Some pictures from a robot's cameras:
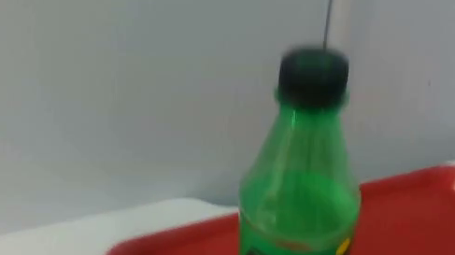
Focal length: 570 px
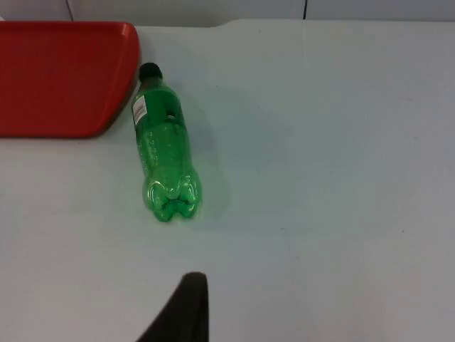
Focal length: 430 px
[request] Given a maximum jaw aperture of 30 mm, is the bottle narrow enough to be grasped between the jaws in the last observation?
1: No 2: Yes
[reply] 1
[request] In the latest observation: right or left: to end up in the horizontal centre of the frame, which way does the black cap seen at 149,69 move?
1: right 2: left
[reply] 1
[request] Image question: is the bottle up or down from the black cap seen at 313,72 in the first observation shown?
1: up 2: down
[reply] 2
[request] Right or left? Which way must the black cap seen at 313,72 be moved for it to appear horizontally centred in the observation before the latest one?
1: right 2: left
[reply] 2
